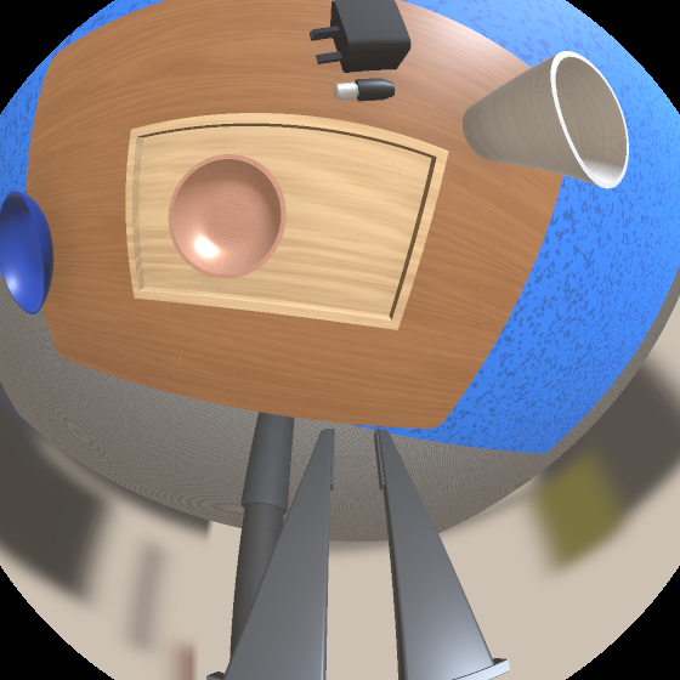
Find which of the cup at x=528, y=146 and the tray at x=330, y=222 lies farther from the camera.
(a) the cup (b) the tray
b
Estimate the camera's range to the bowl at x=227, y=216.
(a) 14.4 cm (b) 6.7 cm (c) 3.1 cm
a
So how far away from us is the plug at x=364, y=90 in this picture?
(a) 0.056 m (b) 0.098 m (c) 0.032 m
b
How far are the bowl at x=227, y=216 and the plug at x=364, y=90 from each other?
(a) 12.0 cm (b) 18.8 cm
a
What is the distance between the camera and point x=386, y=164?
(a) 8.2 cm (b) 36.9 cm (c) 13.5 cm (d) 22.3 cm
c
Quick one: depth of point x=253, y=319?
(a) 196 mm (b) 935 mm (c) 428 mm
a
